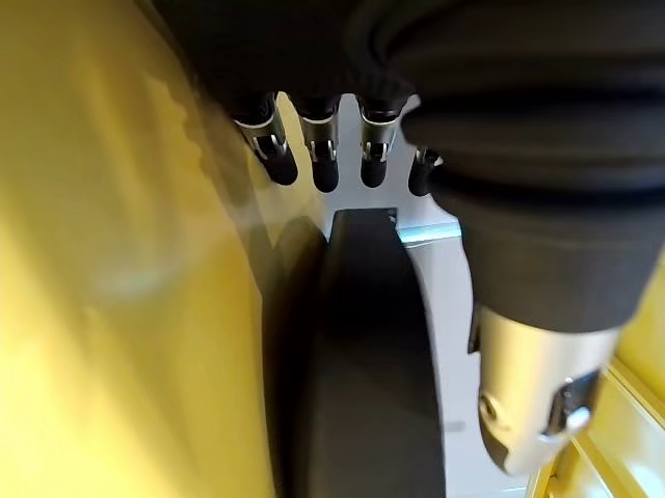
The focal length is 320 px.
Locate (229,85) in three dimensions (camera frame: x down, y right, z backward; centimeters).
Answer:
(-5.0, -3.0, -9.0)

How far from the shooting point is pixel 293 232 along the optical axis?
165 millimetres

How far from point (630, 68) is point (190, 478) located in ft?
0.332

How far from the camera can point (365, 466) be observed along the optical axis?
0.097 metres

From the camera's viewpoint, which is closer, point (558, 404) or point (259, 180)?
point (558, 404)

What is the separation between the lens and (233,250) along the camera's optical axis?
10.2 cm

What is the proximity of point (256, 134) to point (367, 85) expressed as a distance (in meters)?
0.054

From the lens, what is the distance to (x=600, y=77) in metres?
0.041

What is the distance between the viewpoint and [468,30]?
0.145 feet

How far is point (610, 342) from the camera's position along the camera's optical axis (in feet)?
0.204

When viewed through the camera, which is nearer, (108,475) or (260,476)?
(108,475)

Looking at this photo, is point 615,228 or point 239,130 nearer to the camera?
point 615,228

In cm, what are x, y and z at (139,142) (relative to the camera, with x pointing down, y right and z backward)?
(-2.6, -4.2, -6.8)

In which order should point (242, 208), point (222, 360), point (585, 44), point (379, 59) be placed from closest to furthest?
point (585, 44)
point (379, 59)
point (222, 360)
point (242, 208)

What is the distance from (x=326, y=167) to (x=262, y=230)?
0.063m

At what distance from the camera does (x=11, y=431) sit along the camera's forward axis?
0.043 m

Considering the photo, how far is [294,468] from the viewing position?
0.104 metres

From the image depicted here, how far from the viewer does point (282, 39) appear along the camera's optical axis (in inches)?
2.69

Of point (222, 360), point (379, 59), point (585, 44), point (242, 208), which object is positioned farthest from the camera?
point (242, 208)

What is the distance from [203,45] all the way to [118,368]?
7.3cm

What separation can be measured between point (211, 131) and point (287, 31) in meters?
0.042

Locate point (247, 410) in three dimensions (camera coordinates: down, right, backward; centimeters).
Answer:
(4.3, -2.8, -9.9)

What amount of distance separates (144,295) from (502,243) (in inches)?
2.71
